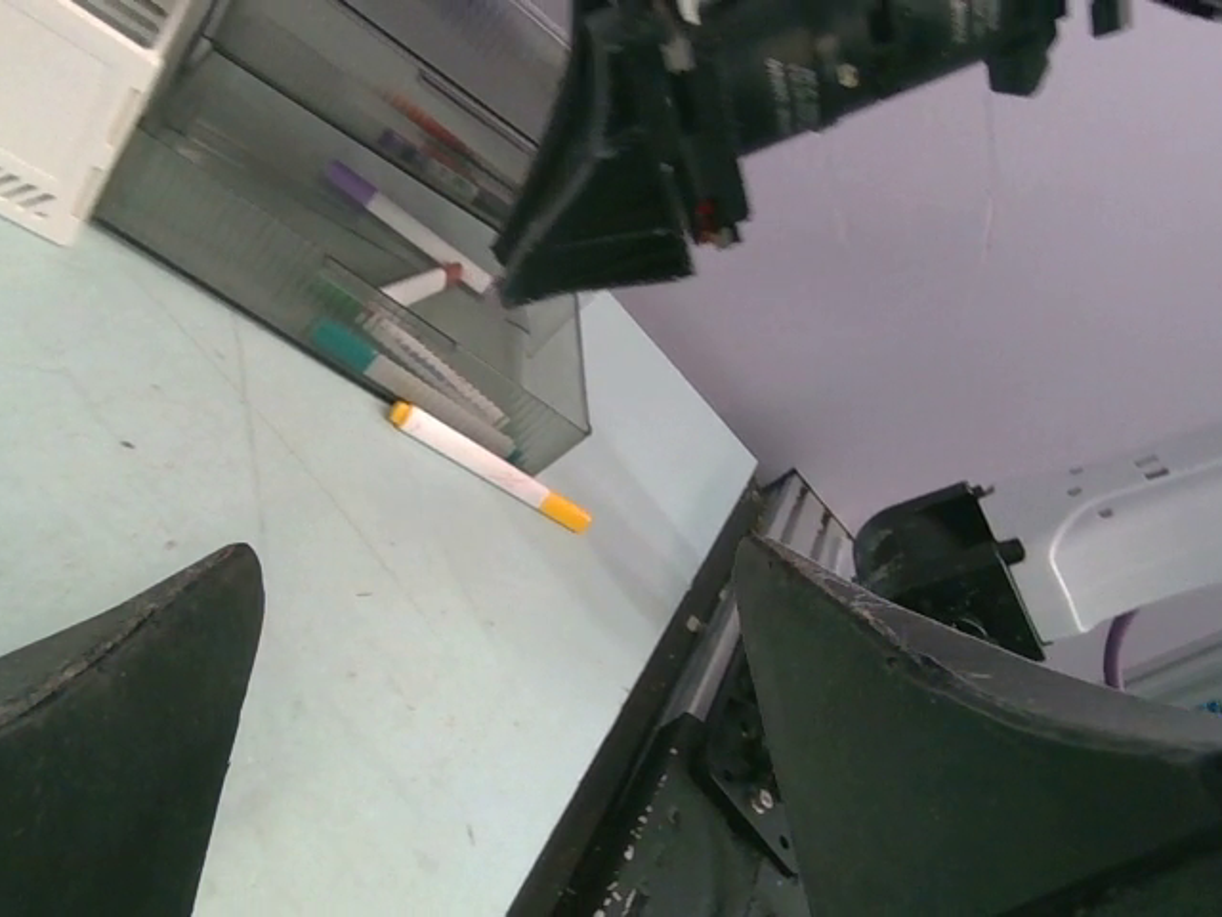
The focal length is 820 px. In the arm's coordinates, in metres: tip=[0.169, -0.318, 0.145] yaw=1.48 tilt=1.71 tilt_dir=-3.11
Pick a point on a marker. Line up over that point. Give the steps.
Marker: at (430, 430)
Spot straight below the gripper: (170, 838)
Offset right in the picture ≈ 0.056 m
Offset up in the picture ≈ 0.207 m
Picture right, in the arm's axes = (cos(yaw), sin(yaw)) = (cos(1.48), sin(1.48)) = (0.091, 0.996)
Picture up, in the arm's axes = (-sin(yaw), cos(yaw)) = (-0.996, 0.091)
Move = offset right × picture right + offset up × picture up = 0.056 × (0.091, 0.996) + 0.207 × (-0.996, 0.091) = (-0.201, 0.075) m
Target = tip + move = (0.169, -0.318) + (-0.201, 0.075) = (-0.032, -0.243) m
Length of the move = √((-0.201)² + 0.075²) = 0.215 m
Lined up already (within 0.02 m)? 0.215 ≥ 0.02, so no
